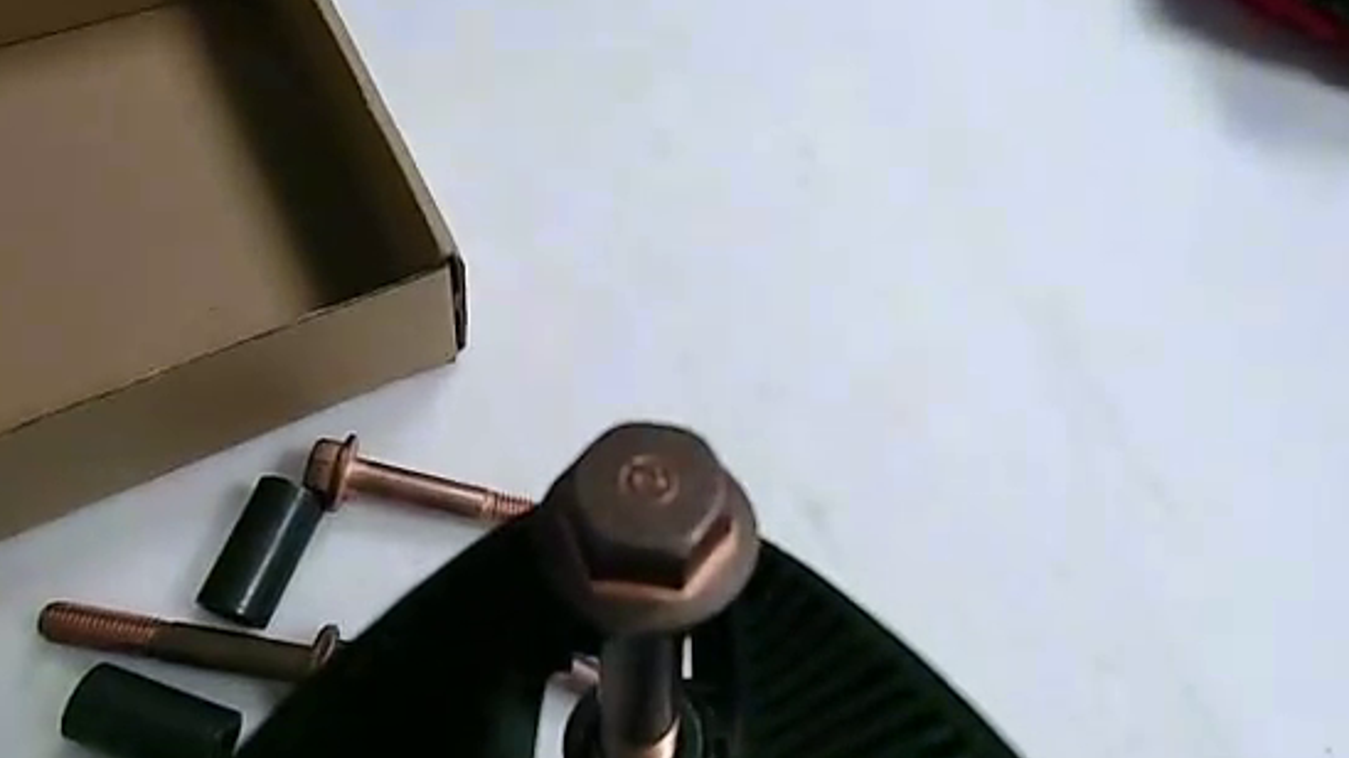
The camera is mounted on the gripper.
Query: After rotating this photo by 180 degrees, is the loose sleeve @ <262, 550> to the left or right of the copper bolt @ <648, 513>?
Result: right
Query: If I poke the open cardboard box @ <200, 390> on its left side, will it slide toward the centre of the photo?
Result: yes
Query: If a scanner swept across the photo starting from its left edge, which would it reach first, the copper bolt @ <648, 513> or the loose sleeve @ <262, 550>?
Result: the loose sleeve
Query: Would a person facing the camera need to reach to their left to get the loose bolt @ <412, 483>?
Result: no
